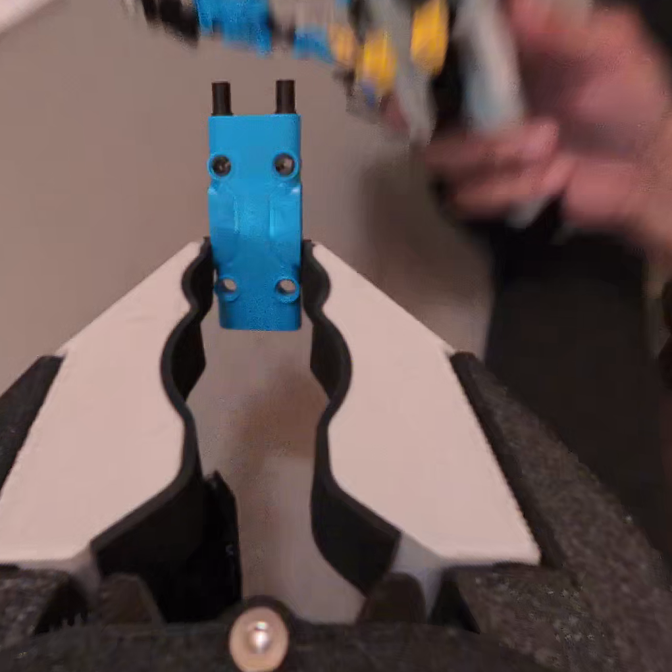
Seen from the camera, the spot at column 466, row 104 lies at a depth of 23.3 centimetres.
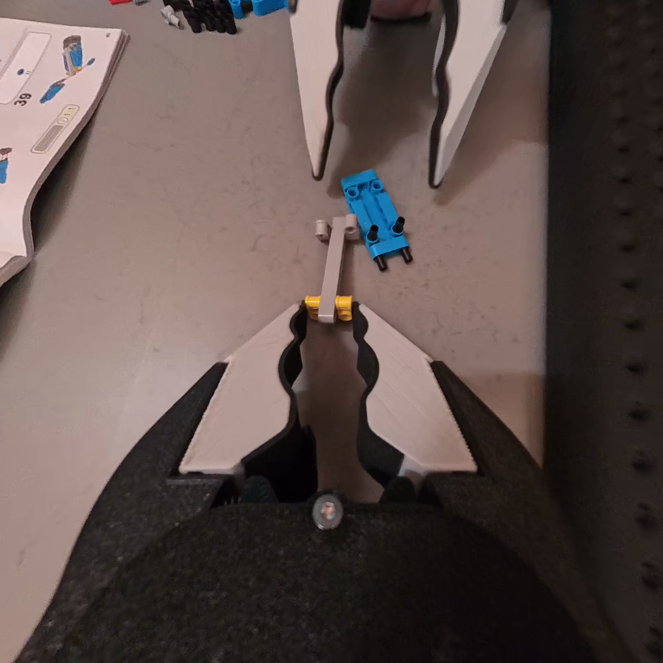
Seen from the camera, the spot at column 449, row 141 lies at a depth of 14.3 centimetres.
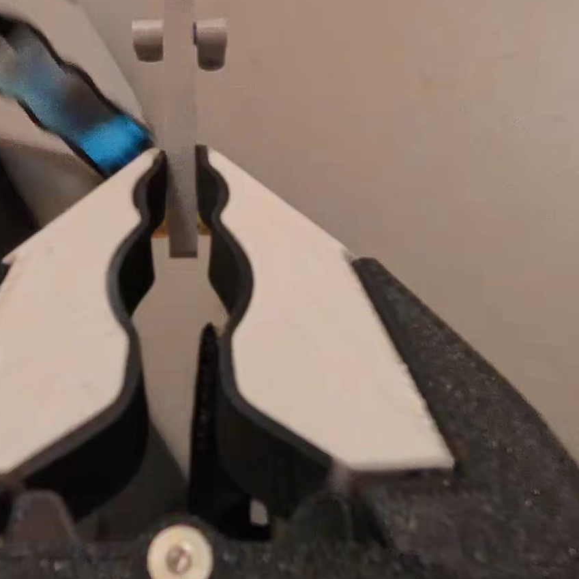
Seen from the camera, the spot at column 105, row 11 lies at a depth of 28.4 centimetres.
